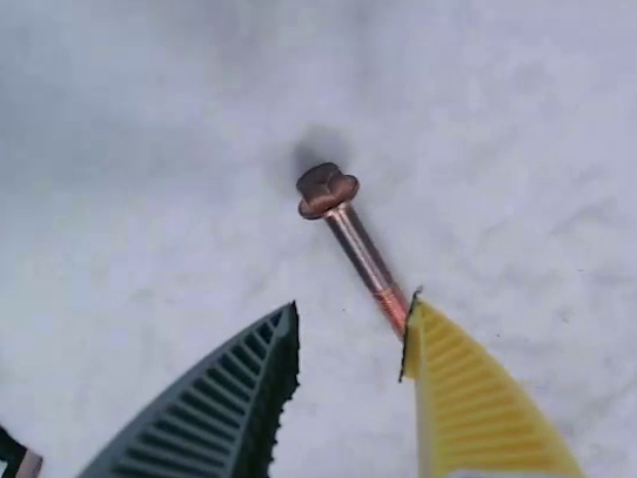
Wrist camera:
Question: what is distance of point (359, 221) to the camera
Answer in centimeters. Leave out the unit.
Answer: 18.0

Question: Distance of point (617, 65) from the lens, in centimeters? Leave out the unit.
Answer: 18.0

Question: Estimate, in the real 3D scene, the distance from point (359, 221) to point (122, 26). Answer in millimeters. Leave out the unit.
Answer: 93

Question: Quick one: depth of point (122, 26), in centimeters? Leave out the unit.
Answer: 15.5

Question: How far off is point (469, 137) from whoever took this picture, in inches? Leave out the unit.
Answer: 7.0

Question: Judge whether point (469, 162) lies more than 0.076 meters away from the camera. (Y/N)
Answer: Y

